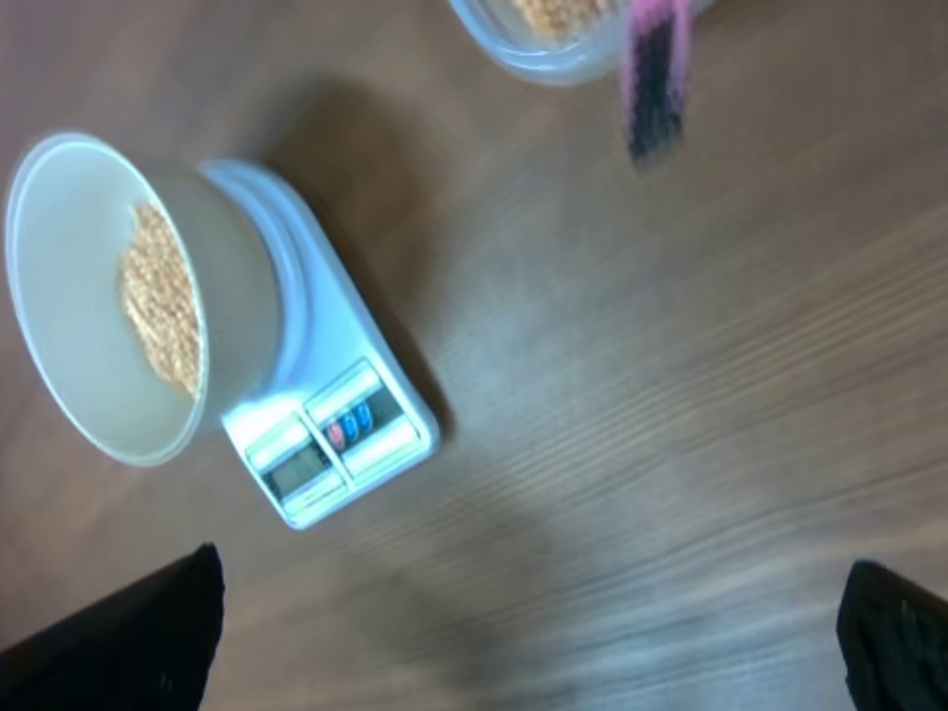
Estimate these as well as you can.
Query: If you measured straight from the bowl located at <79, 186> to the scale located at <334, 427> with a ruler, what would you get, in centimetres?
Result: 19.0 cm.
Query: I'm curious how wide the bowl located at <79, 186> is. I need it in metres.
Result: 0.164 m.
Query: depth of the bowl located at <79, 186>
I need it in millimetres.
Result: 346 mm.
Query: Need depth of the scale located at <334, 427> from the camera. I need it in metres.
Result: 0.383 m.
